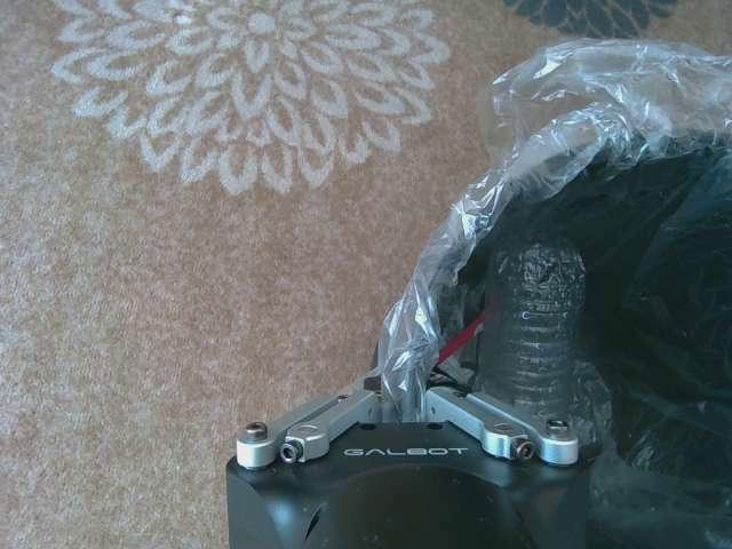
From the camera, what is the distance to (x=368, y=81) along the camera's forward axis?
20.65 inches

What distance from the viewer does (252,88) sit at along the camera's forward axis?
500mm

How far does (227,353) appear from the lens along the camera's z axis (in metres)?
0.424

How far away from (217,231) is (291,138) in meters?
0.131

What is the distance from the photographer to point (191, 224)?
1.478 ft

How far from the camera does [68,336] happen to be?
40.7 cm

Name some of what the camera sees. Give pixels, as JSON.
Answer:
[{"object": "clear liner", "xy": [572, 103]}]

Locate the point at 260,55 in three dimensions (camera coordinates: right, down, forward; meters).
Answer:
(-0.122, -0.258, 0.513)

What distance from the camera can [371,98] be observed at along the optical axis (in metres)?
0.519

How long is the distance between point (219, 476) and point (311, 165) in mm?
320

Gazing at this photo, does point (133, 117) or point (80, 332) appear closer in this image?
point (80, 332)

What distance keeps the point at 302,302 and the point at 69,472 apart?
0.808ft

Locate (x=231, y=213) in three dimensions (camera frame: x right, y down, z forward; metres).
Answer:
(-0.138, -0.069, 0.460)

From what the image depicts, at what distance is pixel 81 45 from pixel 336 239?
350 millimetres

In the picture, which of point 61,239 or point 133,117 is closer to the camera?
point 61,239

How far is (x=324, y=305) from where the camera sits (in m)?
0.449

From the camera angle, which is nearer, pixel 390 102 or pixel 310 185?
pixel 310 185

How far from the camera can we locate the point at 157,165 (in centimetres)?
46.1
